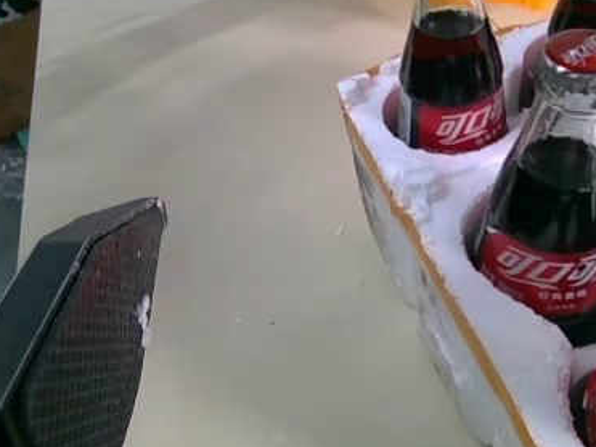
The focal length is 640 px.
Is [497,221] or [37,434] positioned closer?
[37,434]

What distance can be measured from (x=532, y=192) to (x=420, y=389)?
129 mm

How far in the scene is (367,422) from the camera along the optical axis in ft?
0.977

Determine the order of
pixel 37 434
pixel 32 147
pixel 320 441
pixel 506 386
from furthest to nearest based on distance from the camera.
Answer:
pixel 32 147 > pixel 320 441 > pixel 506 386 > pixel 37 434

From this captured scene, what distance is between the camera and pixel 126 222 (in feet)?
0.275

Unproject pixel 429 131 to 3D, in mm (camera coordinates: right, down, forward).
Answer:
(59, -41, 282)

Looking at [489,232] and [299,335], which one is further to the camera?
[299,335]

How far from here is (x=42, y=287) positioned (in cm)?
6.8

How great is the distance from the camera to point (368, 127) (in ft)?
0.962

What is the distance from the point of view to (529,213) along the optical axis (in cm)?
21.5

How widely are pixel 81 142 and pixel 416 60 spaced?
29.5 cm

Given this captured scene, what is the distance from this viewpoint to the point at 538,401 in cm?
19.4

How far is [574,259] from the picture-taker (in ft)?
0.710

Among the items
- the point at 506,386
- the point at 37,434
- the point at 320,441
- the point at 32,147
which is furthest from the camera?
the point at 32,147

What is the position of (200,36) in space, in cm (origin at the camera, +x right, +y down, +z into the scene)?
(-8.5, -16.2, 54.0)

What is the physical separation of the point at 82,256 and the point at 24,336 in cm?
1.1

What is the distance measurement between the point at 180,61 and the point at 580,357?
1.323 feet

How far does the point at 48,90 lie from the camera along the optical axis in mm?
526

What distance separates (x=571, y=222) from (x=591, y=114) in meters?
0.038

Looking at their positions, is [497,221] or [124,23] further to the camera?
[124,23]

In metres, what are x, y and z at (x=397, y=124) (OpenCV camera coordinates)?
(0.048, -0.048, 0.302)

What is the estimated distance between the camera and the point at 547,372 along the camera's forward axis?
201 mm

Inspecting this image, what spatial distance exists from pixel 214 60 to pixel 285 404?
12.03 inches
